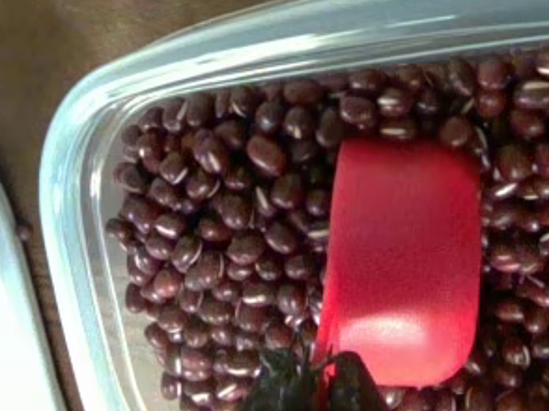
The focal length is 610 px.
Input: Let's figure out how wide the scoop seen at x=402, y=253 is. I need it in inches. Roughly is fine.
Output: 1 in.
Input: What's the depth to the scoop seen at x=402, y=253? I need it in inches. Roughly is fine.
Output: 4 in.
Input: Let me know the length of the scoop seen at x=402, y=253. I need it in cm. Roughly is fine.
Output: 5 cm.
